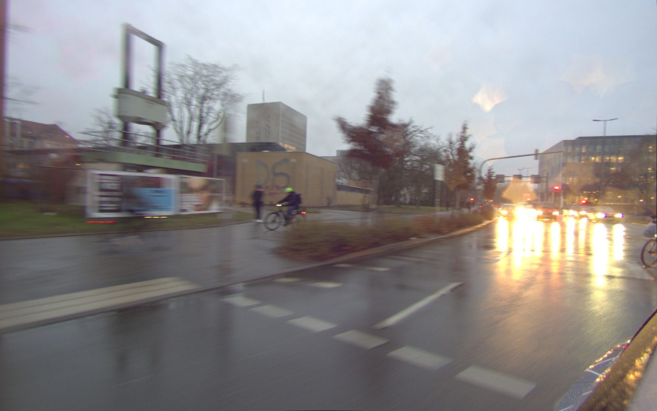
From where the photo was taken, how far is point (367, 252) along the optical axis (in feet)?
31.8

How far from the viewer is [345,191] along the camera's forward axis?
50546mm

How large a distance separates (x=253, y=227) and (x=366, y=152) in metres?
5.46

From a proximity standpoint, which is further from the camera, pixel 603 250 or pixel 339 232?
pixel 603 250

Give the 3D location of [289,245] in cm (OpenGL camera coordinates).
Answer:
(-94, -116, -927)

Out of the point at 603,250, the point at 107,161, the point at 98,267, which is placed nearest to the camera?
the point at 98,267

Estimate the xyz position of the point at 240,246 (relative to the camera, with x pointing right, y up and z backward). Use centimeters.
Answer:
(-235, -121, -951)

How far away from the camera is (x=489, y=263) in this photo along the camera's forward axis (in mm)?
8532

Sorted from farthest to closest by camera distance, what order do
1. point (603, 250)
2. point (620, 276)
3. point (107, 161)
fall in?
point (107, 161) > point (603, 250) > point (620, 276)

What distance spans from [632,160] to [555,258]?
9321 cm

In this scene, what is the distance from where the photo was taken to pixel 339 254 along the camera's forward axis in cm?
905

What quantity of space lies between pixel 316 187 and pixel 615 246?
29783mm

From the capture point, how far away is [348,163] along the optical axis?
31.2 meters

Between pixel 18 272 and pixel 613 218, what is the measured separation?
4053cm

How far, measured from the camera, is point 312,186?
3854cm

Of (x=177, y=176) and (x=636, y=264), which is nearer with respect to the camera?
(x=636, y=264)

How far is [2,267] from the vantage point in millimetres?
6096

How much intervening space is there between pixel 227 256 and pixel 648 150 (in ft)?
284

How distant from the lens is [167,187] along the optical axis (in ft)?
48.9

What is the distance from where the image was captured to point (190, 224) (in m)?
13.3

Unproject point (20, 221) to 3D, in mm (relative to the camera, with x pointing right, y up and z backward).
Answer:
(-10134, -629, -11342)

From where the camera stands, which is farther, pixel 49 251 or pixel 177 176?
pixel 177 176

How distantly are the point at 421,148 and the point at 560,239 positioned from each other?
55.5 feet
